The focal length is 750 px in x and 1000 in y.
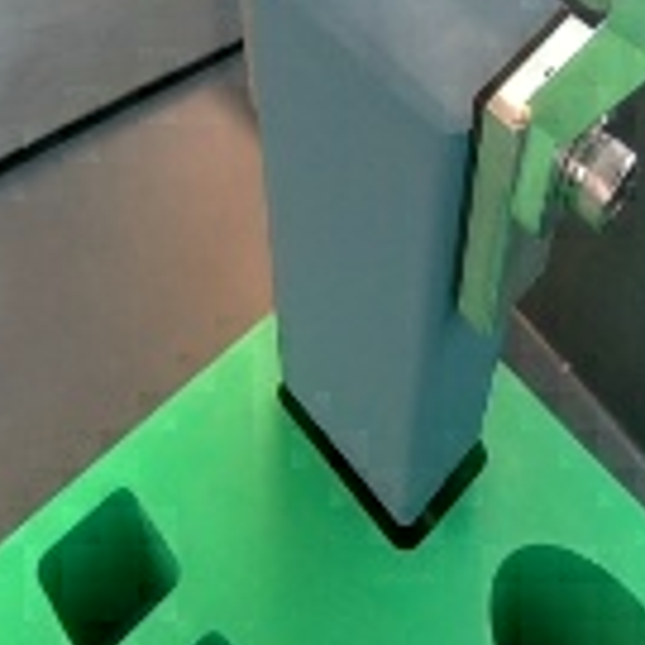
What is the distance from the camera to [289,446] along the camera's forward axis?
7.93 inches

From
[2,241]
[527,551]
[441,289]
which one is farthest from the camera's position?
[2,241]

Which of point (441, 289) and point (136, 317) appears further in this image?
point (136, 317)

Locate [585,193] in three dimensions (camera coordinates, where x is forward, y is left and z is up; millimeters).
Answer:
(104, -37, 14)

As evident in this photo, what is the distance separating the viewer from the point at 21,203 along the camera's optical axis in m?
0.32

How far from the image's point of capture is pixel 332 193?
5.50 inches

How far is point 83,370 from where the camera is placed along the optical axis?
274 millimetres

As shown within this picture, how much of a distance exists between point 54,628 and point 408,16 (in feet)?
0.43

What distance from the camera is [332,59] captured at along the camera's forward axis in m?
0.12

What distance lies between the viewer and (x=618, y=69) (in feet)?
0.32

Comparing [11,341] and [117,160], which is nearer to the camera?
[11,341]

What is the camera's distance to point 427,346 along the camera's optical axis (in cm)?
14.3

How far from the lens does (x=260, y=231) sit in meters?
0.31

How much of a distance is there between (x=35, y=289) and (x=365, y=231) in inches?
7.69

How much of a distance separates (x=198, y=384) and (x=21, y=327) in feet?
0.35

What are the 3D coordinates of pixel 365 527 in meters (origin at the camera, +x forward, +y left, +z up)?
(0.190, -0.011, -0.039)

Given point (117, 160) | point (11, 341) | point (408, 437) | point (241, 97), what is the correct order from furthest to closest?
point (241, 97) → point (117, 160) → point (11, 341) → point (408, 437)

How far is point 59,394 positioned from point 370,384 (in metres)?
0.15

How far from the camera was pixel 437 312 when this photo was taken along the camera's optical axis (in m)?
0.14

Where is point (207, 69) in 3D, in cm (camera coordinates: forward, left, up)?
(36.3, 5.5, 9.2)

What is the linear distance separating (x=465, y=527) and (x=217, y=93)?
0.22m

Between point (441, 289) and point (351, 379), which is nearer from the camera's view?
point (441, 289)

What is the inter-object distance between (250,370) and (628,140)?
13.8cm
